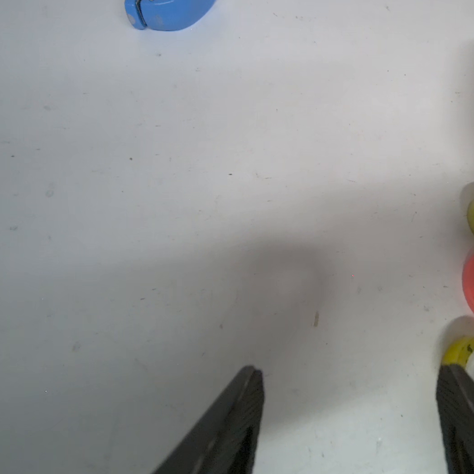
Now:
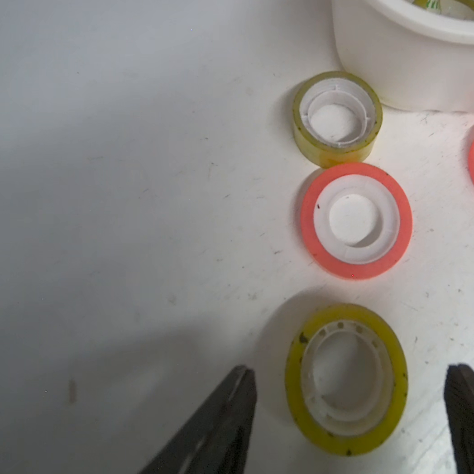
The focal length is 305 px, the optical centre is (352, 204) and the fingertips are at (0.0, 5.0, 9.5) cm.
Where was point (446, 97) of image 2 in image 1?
out of view
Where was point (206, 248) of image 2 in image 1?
[404, 265]
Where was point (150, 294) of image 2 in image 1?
[368, 279]
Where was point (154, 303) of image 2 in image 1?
[369, 287]
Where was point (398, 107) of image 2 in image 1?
out of view
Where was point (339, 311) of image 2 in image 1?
out of view
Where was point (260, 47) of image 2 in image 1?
[454, 149]
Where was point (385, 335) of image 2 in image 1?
out of view
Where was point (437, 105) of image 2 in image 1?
out of view
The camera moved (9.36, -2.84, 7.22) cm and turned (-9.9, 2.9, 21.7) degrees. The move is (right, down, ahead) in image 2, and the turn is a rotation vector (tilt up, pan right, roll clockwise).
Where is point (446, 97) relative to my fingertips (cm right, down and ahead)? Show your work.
Same point in image 1: out of view, so can't triangulate
Depth by eye ≈ 14.6 cm
Right of the camera ≈ 4.5 cm
Down from the camera ≈ -4.8 cm
From the fingertips = (right, down, depth) - fingertips = (4.5, -4.8, 14.6) - (0.0, 5.0, 9.5) = (4.5, -9.8, 5.1) cm
Between the fingers? no
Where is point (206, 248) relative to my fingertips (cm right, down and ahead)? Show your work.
Same point in image 1: (404, 265)
Lens distortion: small
Corrected for the turn = (404, 265) rotated by (9.9, -2.9, -21.7) degrees = (397, 192)
Parallax in x = 397 - 206 = 191 px
Pixels from centre = 397 - 352 = 45 px
Depth = (focal length * move right - pixels from centre * move ahead) / parallax = (305 * 9.36 - 45 * 7.22) / 191 = (2854.8 - 324.9) / 191 = 2529.9 / 191 = 13.2 cm
Right of the camera = (x - centre x) * depth / focal length = (206 - 352) * 13.2 / 305 = -6.3 cm
Down from the camera = (y - centre y) * depth / focal length = (248 - 204) * 13.2 / 305 = 1.9 cm
From the fingertips = (right, down, depth) - fingertips = (-6.3, 1.9, 13.2) - (0.0, 5.0, 9.5) = (-6.3, -3.1, 3.7) cm
Between the fingers? no
